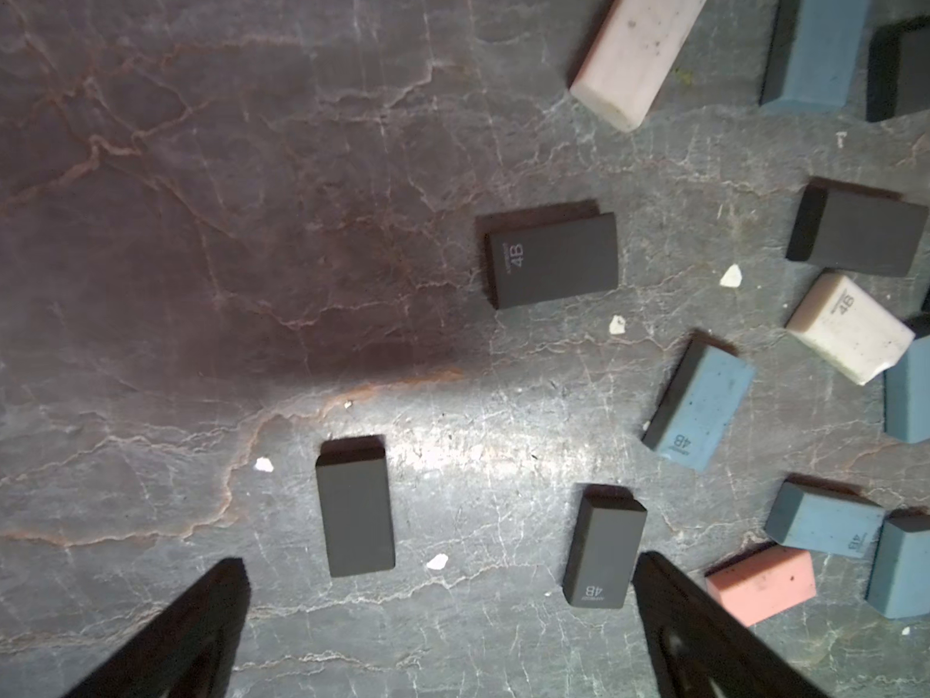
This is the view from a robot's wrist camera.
Q: Which side of the white eraser seen at column 850, row 327 do I nudge, right or left, so it ends up farther from the middle of the image?
A: Left.
Q: If the white eraser seen at column 850, row 327 and the black eraser seen at column 552, row 259 swapped places, on which side of the black eraser seen at column 552, row 259 would the white eraser seen at column 850, row 327 then be in the image, right or left?
A: Left.
Q: To centre the blue eraser seen at column 699, row 406 in the frame, would a left or right pan of the camera help?
A: Right.
Q: To drop the blue eraser seen at column 699, row 406 out of the shot soonest, which way should the camera pan, left or right?
A: Left.
